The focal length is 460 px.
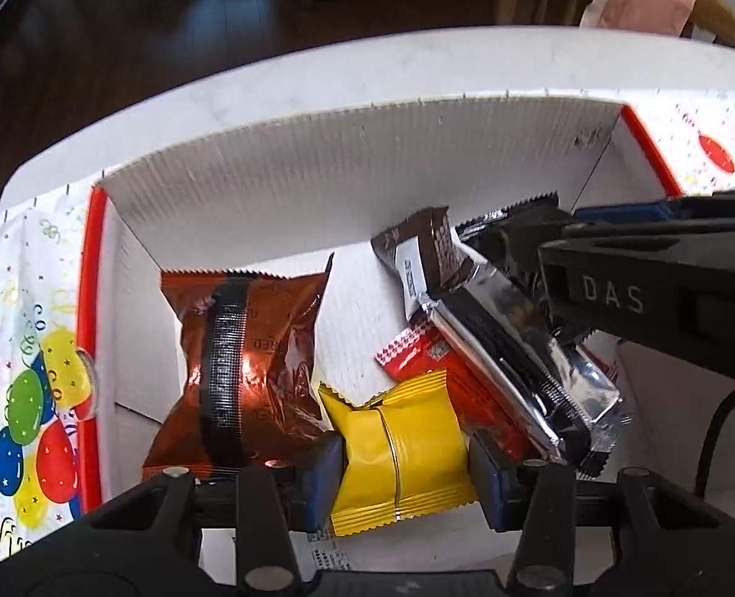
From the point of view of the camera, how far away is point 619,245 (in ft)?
0.301

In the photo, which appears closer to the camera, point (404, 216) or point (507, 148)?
point (507, 148)

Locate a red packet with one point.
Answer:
(448, 365)

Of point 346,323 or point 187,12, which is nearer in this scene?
point 346,323

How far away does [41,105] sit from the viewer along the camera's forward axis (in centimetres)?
152.6

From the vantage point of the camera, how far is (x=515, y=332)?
21.3 centimetres

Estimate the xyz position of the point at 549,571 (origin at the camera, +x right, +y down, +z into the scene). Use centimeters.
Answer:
(2.6, 4.0, 5.6)

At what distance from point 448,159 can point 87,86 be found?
197.3 centimetres

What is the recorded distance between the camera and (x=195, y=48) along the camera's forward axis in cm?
156.0

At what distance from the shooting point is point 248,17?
1629 millimetres

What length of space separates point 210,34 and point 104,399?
1898 millimetres

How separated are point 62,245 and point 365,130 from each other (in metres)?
0.258

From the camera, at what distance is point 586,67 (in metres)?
0.376

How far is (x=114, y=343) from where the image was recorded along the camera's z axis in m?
0.184

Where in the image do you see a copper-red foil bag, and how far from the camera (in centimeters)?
(244, 371), 16.2 centimeters

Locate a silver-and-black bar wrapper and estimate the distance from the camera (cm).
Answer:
(510, 352), 20.9 cm

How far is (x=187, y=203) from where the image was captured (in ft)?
0.746

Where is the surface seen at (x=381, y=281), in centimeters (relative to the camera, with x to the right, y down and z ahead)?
(0.8, -1.0, 28.1)

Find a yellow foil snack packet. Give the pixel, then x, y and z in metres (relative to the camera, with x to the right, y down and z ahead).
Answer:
(405, 451), at (0.011, 0.047, 0.136)

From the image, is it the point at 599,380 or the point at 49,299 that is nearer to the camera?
the point at 599,380

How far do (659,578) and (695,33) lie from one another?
868 millimetres
